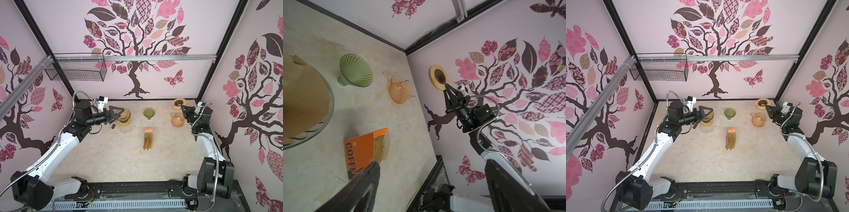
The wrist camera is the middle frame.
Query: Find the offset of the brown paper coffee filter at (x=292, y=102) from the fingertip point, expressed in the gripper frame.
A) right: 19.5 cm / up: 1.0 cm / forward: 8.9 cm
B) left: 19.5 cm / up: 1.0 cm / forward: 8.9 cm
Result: B
